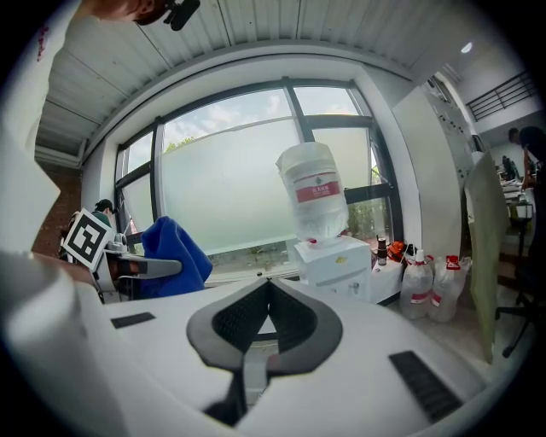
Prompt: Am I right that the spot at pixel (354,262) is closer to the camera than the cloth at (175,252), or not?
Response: no

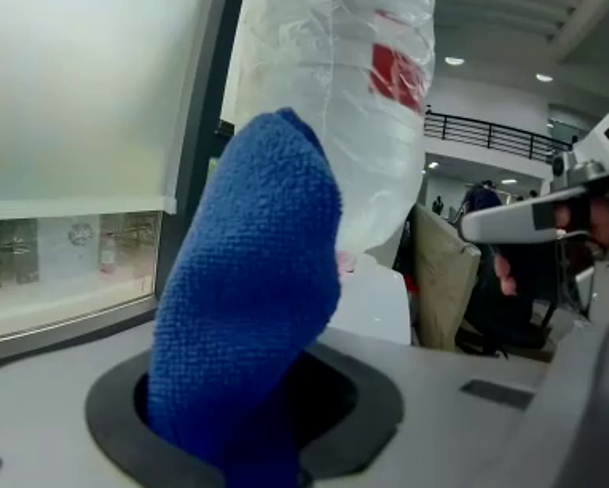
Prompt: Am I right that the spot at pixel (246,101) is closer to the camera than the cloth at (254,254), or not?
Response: no

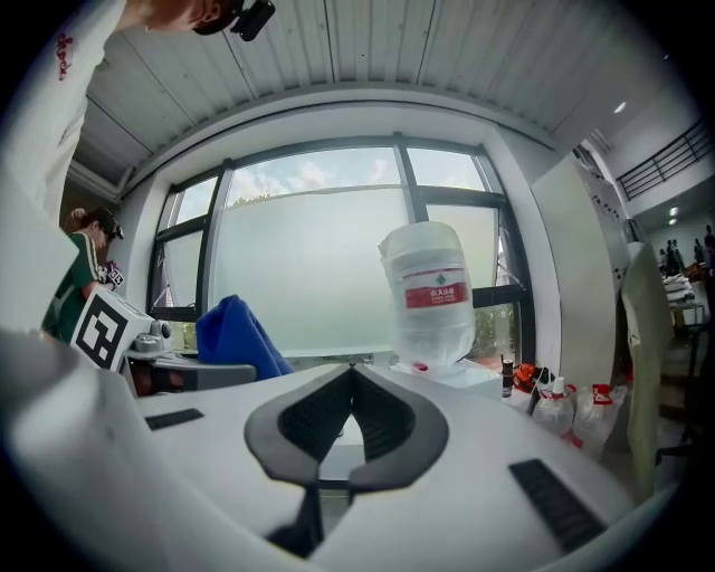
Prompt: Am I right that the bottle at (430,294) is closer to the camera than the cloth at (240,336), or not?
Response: no

